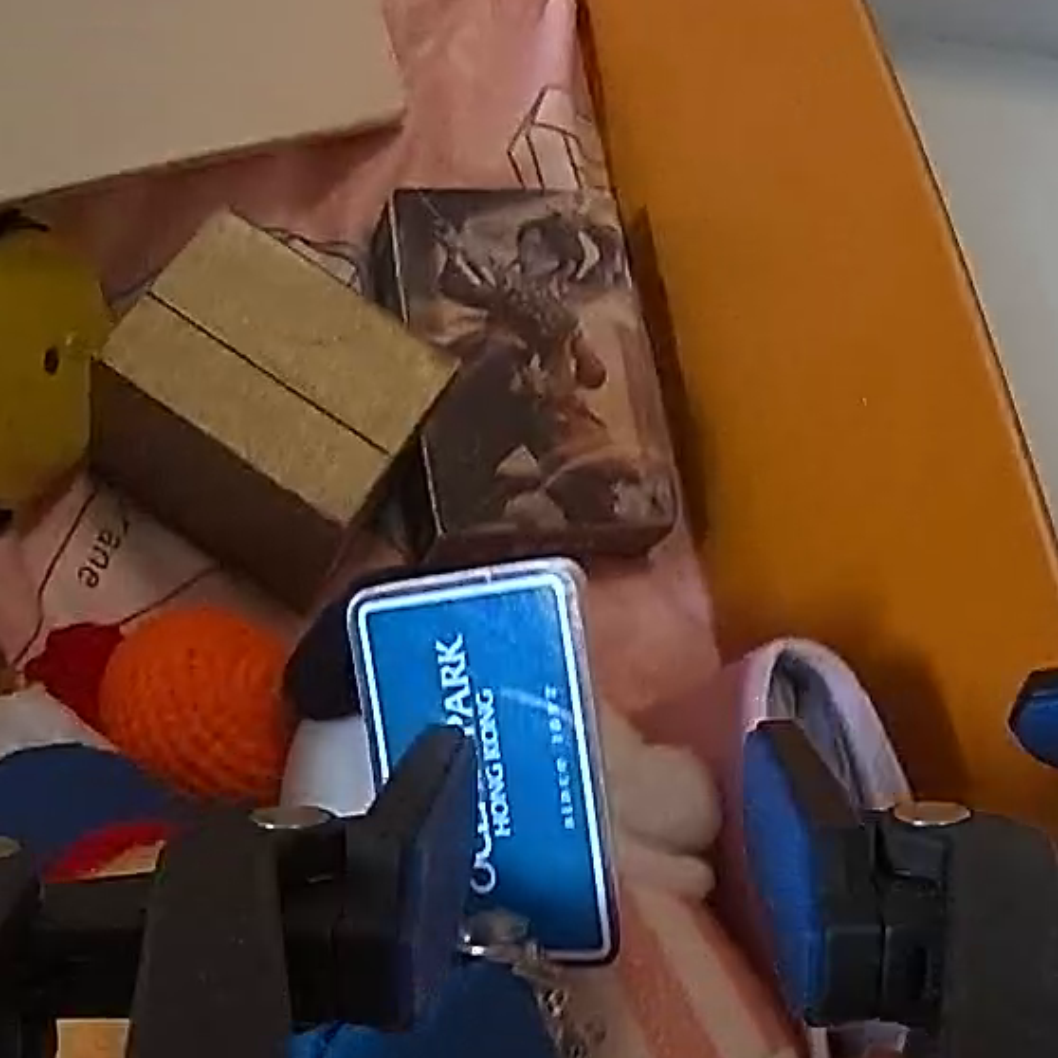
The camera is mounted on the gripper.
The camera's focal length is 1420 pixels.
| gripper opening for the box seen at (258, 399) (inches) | 2.3 |
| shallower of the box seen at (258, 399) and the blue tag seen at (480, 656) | blue tag |
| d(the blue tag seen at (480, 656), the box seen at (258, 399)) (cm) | 7.8 |
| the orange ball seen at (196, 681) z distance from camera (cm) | 24.7 |
